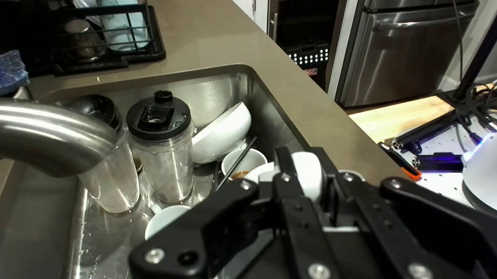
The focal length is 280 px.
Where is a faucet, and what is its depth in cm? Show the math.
Location: (54, 138)
Opposite edges: (42, 171), (62, 107)
Size in the image = √((62 - 42)² + (171 - 107)²) = 67 px
Real size ≈ 4.1 cm
Distance = focal length · real size / size in the image = 280 · 4.1 / 67 = 17.1 cm
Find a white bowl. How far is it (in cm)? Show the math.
Location: (216, 140)
Opposite edges: (211, 122), (231, 150)
Size in the image = √((231 - 211)² + (150 - 122)²) = 34 px
Real size ≈ 7.1 cm
Distance = focal length · real size / size in the image = 280 · 7.1 / 34 = 58.5 cm
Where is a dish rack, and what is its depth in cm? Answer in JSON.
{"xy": [35, 35], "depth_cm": 53.1}
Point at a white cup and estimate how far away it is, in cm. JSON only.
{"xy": [159, 218], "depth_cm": 46.1}
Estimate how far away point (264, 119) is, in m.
0.56
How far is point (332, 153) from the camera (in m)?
0.40
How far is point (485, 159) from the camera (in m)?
0.54
